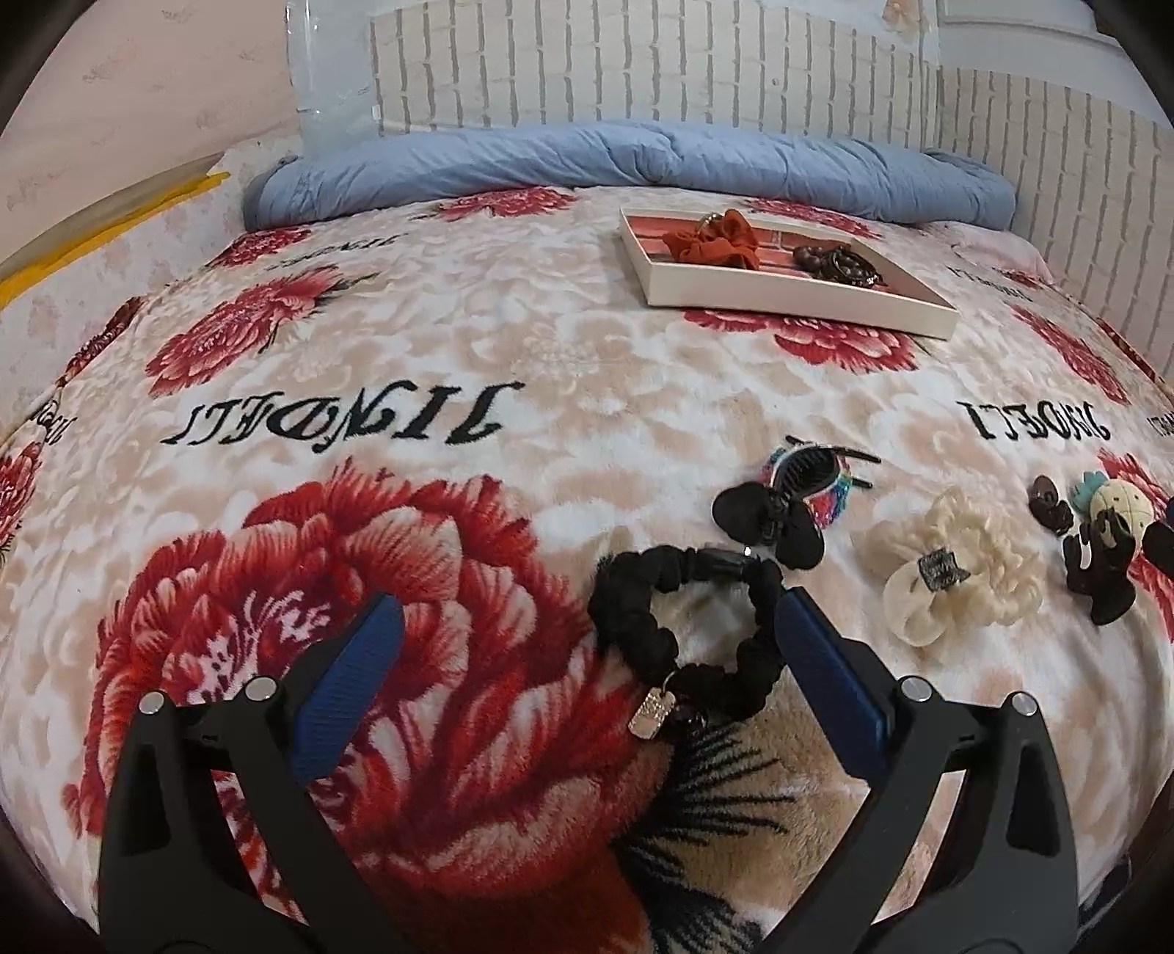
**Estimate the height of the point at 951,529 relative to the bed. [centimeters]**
The point at 951,529 is 2.7 cm above the bed.

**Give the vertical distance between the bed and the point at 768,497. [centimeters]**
Relative to the bed, the height of the point at 768,497 is 2.0 cm.

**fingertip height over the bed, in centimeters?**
The tool tip's height over the bed is 2.0 cm.

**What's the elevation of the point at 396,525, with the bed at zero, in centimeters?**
Relative to the bed, the height of the point at 396,525 is 0.0 cm.

